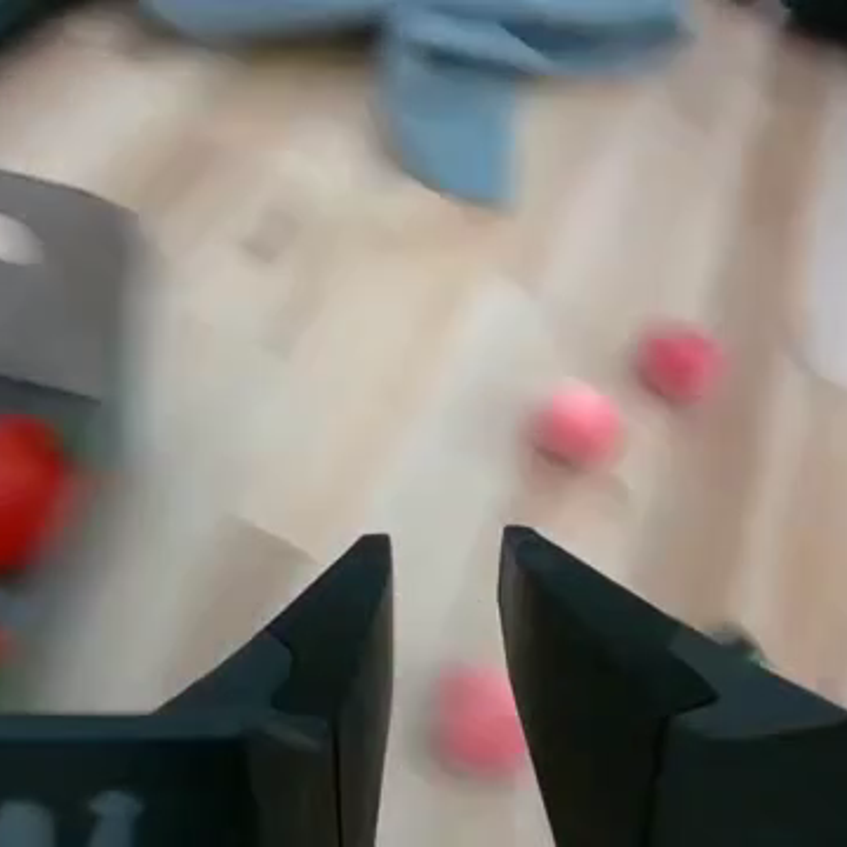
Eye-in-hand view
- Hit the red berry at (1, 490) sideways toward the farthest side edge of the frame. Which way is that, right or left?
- right
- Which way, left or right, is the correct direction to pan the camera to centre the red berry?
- left
